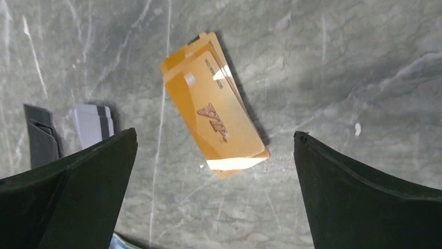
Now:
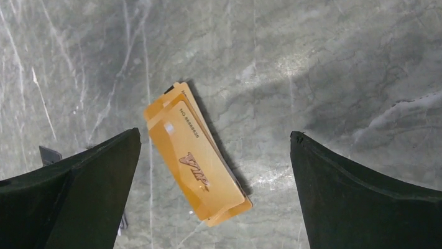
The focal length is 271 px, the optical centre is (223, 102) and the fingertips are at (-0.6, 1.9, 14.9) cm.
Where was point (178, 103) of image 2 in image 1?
[203, 53]
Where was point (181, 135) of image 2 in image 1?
[202, 86]
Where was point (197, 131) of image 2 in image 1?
[222, 82]
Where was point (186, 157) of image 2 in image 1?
[206, 108]
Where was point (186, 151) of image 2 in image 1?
[207, 102]
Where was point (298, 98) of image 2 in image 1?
[330, 50]
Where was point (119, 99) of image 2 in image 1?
[131, 51]
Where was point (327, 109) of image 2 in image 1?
[357, 60]
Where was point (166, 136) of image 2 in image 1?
[185, 88]
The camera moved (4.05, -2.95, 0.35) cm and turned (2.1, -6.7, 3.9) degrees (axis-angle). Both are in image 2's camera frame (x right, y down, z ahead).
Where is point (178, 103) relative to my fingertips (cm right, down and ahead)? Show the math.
Same point in image 1: (203, 53)
Lens distortion: small
With the camera's turn undone = (203, 53) rotated by (-2.1, 6.7, -3.9) degrees = (232, 64)
Disparity in x = 232 − 178 = 54 px
Pixels from centre = 232 − 223 = 9 px
Depth = (focal length × move right − pixels from centre × move ahead) ÷ disparity = (271 × 4.05 − 9 × 0.35) ÷ 54 = (1097.55 − 3.15) ÷ 54 = 1094.4 ÷ 54 = 20.3 cm
Right of the camera = (x − centre x) × depth ÷ focal length = (178 − 223) × 20.3 ÷ 271 = -3.4 cm
Down from the camera = (y − centre y) × depth ÷ focal length = (103 − 102) × 20.3 ÷ 271 = 0.1 cm
Offset = (right, down, depth) − fingertips = (-3.4, 0.1, 20.3) − (-0.6, 1.9, 14.9) = (-2.8, -1.8, 5.4) cm
Would closing now pinch that exact spot? no
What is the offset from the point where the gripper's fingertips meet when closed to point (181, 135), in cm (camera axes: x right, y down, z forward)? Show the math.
Same point in image 1: (202, 86)
Lens distortion: small
With the camera's turn undone = (202, 86) rotated by (-2.1, 6.7, -3.9) degrees = (233, 96)
Disparity in x = 233 − 181 = 52 px
Pixels from centre = 233 − 223 = 10 px
Depth = (focal length × move right − pixels from centre × move ahead) ÷ disparity = (271 × 4.05 − 10 × 0.35) ÷ 52 = (1097.55 − 3.5) ÷ 52 = 1094.05 ÷ 52 = 21.0 cm
Right of the camera = (x − centre x) × depth ÷ focal length = (181 − 223) × 21.0 ÷ 271 = -3.3 cm
Down from the camera = (y − centre y) × depth ÷ focal length = (135 − 102) × 21.0 ÷ 271 = 2.6 cm
Offset = (right, down, depth) − fingertips = (-3.3, 2.6, 21.0) − (-0.6, 1.9, 14.9) = (-2.7, 0.7, 6.1) cm
Would closing now pinch that exact spot? no
